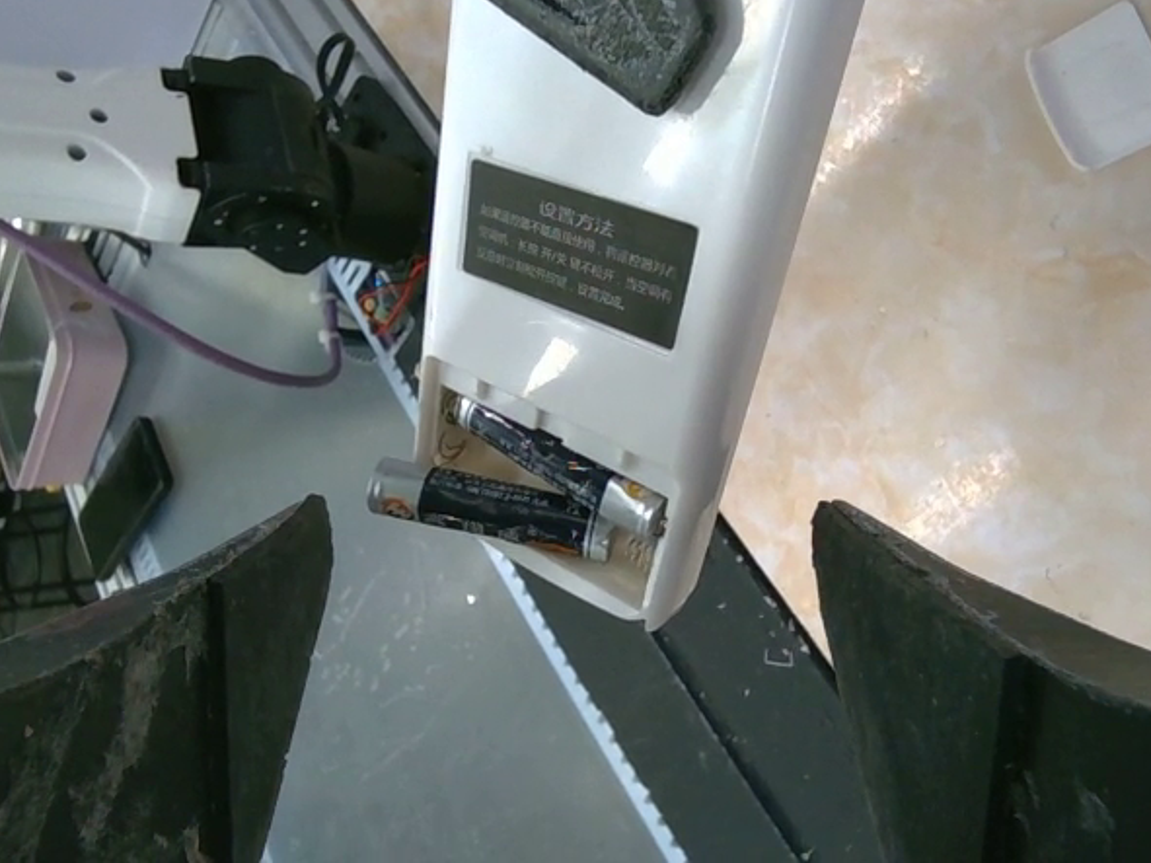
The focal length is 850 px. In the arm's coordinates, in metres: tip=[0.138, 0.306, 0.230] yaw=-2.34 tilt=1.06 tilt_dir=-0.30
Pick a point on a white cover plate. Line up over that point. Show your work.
White cover plate: at (1109, 84)
Where the gripper would land: (570, 517)
Error right in the image ≈ 0.060 m
Error up in the image ≈ 0.133 m
Image right, in the arm's axes = (cos(yaw), sin(yaw)) = (cos(-2.34), sin(-2.34)) = (-0.696, -0.718)
Image up, in the arm's axes = (-sin(yaw), cos(yaw)) = (0.718, -0.696)
Move = error right × image right + error up × image up = 0.060 × (-0.696, -0.718) + 0.133 × (0.718, -0.696) = (0.054, -0.136) m
Target = tip + move = (0.138, 0.306) + (0.054, -0.136) = (0.192, 0.170) m
Length of the move = √(0.054² + (-0.136)²) = 0.146 m
Lined up to begin with (within 0.02 m)? 0.146 ≥ 0.02, so no
